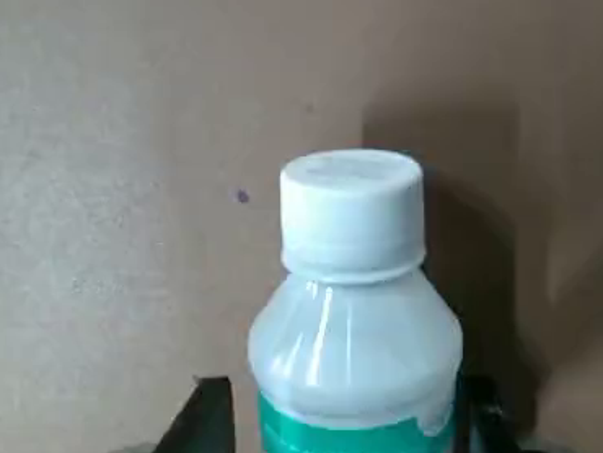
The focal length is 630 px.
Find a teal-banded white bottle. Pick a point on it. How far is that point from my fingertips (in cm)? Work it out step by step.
Where the fingertips would meet: pixel (352, 399), depth: about 15.6 cm
Teal-banded white bottle: pixel (354, 346), depth: about 12.2 cm
Forward = object depth - fingertip depth = 12.2 - 15.6 = -3.4 cm
Right of the fingertips: about 0.2 cm
Down from the fingertips: about -2.2 cm
Total distance = sqrt(forward^2 + right^2 + down^2) = sqrt((-3.4)^2 + 0.2^2 + (-2.2)^2) = 4.1 cm
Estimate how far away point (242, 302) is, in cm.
16.5
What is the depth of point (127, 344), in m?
0.17
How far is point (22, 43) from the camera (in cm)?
15.0
